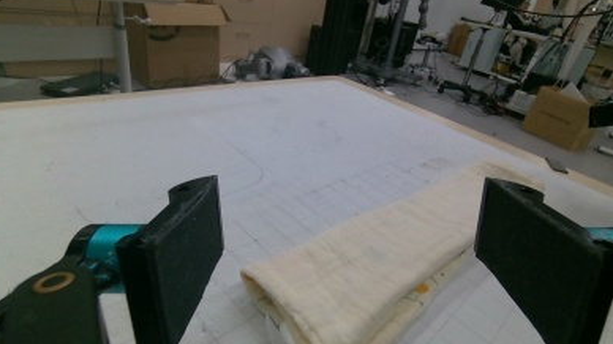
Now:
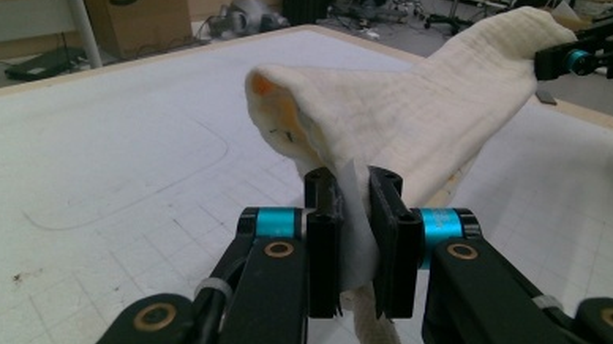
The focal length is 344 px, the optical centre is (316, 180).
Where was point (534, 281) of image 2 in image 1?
hidden
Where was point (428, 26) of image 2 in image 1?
[442, 91]
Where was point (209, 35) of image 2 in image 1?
[234, 76]
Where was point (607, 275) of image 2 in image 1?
out of view
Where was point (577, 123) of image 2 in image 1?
[588, 192]
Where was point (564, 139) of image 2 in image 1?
[576, 204]
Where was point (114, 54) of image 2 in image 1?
[144, 83]
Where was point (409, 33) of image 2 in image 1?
[423, 96]
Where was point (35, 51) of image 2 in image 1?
[72, 72]
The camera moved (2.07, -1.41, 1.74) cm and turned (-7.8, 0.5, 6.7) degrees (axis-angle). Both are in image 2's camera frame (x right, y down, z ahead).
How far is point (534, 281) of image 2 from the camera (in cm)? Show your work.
Same point in image 1: hidden, so can't triangulate
Estimated depth ≈ 20.4 cm
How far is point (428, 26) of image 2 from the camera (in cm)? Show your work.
Same point in image 1: (442, 91)
Lens distortion: small
Without the rotation = (442, 91) rotated by (7.8, -0.5, -6.7) degrees = (430, 24)
Disparity in x = 430 - 428 = 2 px, too small to triangulate
Estimated depth ≈ 335.4 cm
